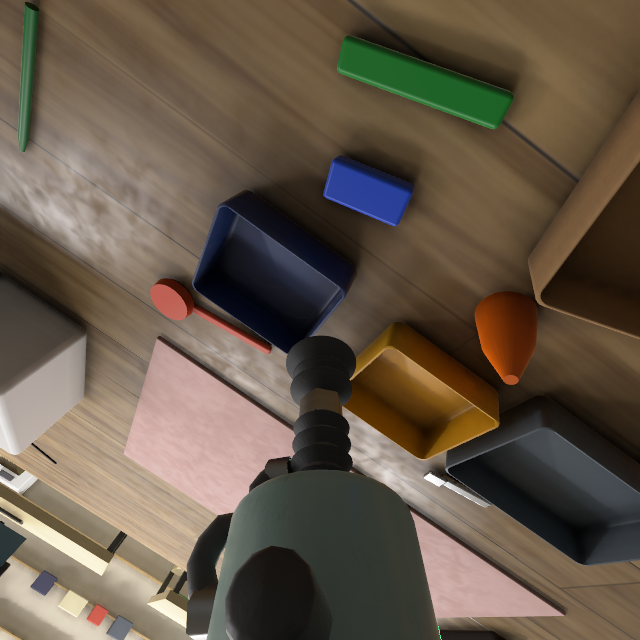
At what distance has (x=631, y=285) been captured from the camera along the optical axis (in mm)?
269

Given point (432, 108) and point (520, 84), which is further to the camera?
point (432, 108)

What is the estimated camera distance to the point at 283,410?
54.0 centimetres

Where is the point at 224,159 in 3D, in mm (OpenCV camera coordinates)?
(-90, -152, 330)

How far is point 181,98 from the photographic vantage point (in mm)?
310

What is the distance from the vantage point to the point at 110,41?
0.303 m

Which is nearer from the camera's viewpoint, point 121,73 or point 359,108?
point 359,108

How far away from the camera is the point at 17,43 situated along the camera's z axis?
1.098 ft

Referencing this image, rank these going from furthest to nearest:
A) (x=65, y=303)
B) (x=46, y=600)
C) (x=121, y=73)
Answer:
(x=46, y=600) → (x=65, y=303) → (x=121, y=73)

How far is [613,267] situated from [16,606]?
593.2 cm

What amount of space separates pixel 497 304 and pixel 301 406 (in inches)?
10.10

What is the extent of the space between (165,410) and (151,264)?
0.334 meters

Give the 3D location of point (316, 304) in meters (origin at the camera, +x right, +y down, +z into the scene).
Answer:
(-0.004, -0.017, 0.390)

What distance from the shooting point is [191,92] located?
30.4 cm

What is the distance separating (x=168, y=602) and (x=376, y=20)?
2889mm

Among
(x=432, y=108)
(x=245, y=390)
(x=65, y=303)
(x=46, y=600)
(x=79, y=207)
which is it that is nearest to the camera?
(x=432, y=108)

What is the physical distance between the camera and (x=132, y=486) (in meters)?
1.067

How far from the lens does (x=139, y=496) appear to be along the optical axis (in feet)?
3.623

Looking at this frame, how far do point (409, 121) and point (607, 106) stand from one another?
0.121m

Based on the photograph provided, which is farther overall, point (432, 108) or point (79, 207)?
point (79, 207)

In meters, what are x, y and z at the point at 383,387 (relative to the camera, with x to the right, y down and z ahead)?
(0.078, 0.083, 0.429)

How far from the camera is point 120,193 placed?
0.399 metres

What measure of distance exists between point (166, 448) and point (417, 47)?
2.697 feet
